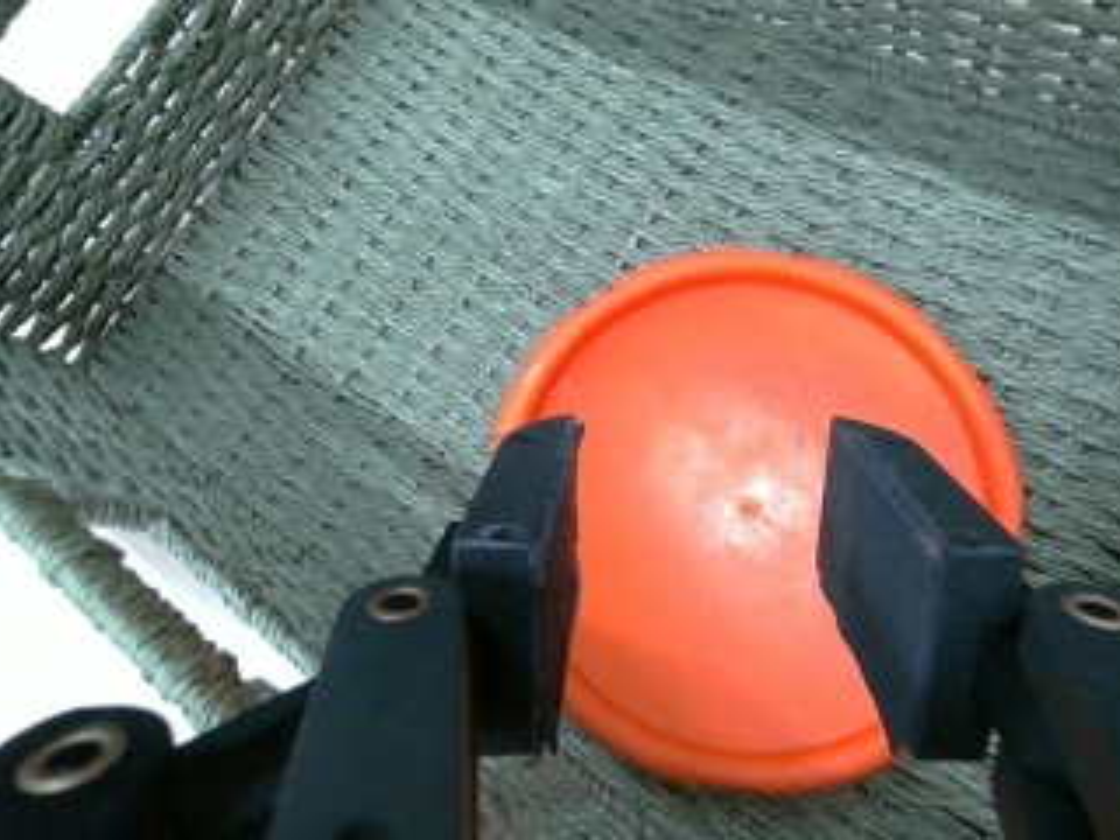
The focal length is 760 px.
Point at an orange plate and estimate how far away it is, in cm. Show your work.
Location: (743, 344)
Opposite edges: (707, 253), (843, 782)
Size in pixels = sqrt((843 - 707)**2 + (782 - 253)**2) = 546 px
Physical size ~ 15.7 cm
Distance = focal length * physical size / size in pixels = 760 * 15.7 / 546 = 21.9 cm
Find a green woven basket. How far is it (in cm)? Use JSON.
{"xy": [236, 271], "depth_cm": 31.9}
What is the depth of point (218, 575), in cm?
20.2
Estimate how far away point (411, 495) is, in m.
0.271
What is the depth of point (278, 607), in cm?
20.6
